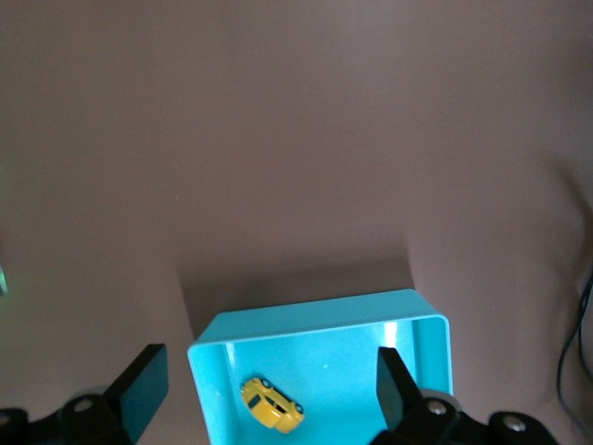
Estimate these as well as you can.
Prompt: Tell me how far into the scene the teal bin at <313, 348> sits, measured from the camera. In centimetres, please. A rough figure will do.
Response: 55

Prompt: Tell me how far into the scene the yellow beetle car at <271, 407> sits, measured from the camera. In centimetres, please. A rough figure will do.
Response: 54

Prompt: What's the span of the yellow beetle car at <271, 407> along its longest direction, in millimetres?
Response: 105

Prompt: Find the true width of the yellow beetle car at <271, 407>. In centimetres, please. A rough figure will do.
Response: 5

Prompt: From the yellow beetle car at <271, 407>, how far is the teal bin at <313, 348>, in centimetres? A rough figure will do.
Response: 11

